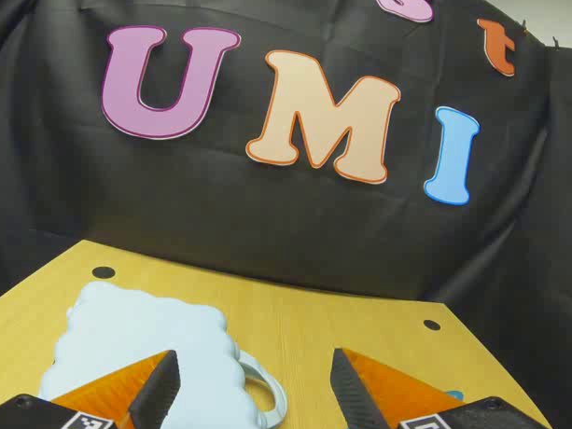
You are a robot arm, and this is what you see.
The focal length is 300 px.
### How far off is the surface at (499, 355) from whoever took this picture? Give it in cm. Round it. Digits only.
70

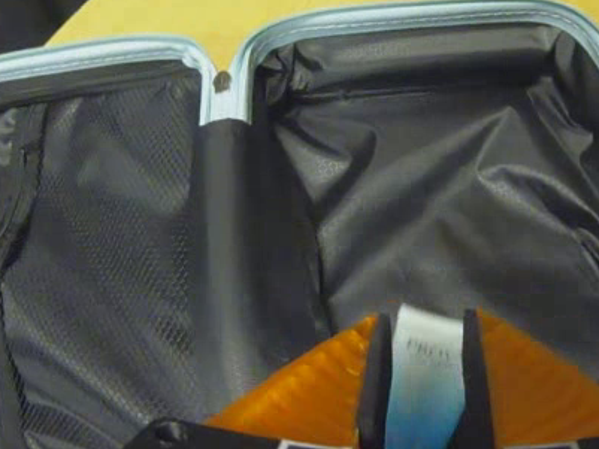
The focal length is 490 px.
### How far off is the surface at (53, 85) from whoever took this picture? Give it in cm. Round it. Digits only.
27

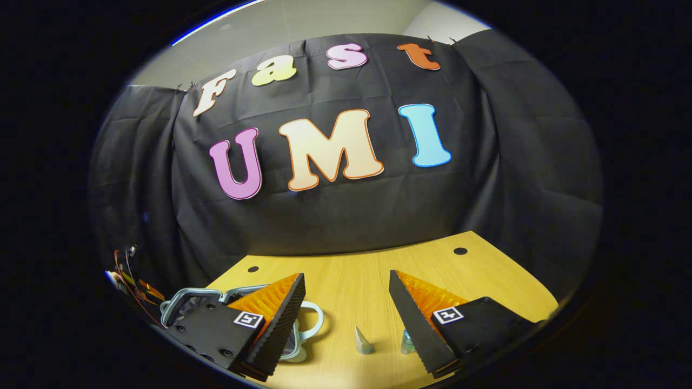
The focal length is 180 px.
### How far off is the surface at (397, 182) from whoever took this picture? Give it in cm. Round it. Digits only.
63

